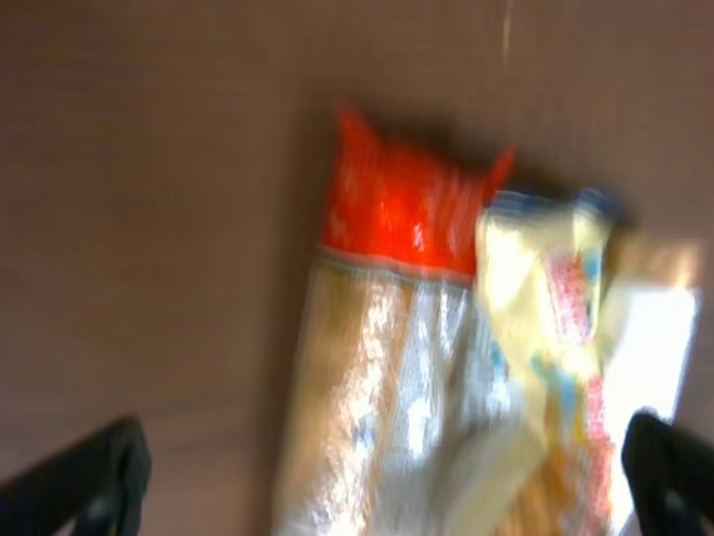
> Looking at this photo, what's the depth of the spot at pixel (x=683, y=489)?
0.068 meters
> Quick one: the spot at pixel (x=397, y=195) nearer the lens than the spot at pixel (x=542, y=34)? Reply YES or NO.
YES
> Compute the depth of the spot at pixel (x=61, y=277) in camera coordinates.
0.227 meters
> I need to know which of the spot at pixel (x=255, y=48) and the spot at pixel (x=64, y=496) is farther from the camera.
the spot at pixel (x=255, y=48)
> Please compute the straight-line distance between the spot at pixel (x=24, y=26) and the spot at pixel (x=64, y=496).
0.212 meters
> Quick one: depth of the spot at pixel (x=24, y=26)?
0.211 meters
